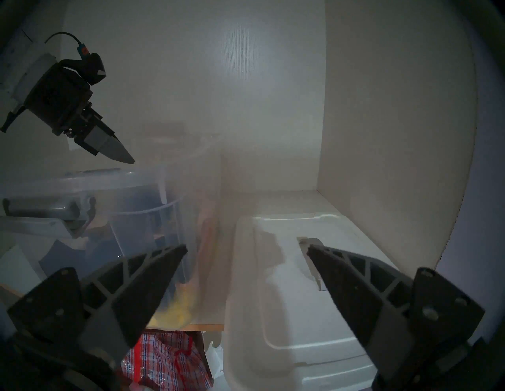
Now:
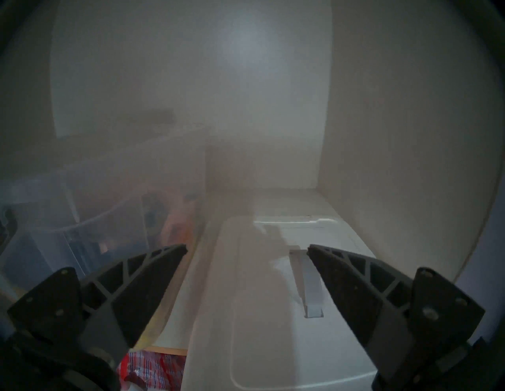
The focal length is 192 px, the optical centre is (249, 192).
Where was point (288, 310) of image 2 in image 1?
[304, 286]
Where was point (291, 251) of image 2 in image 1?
[301, 241]
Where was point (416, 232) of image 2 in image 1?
[407, 219]
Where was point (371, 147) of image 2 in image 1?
[365, 150]
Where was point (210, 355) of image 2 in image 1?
[245, 323]
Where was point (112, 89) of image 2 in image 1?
[127, 100]
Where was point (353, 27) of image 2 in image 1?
[348, 45]
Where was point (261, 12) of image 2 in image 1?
[265, 31]
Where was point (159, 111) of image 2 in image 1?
[172, 121]
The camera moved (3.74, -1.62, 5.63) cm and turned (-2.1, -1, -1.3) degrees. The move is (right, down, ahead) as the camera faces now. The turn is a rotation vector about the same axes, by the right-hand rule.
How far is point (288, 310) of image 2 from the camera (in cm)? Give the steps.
Same point in image 1: (304, 286)
Lens distortion: too large to triangulate
Depth: about 23.9 cm
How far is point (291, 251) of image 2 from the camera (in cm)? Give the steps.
Same point in image 1: (301, 241)
Lens distortion: small
Corrected for the turn = (301, 241) rotated by (2.1, 1, 1.3) degrees = (303, 235)
Disparity in y = 235 - 251 = -16 px
Pixels from centre = 235 - 192 = 43 px
Depth = (focal length * move down - pixels from centre * move ahead) / disparity = (192 * (-1.62) - 43 * 5.63) / (-16) = (-311.04 - 242.09) / (-16) = -553.13 / (-16) = 34.6 cm
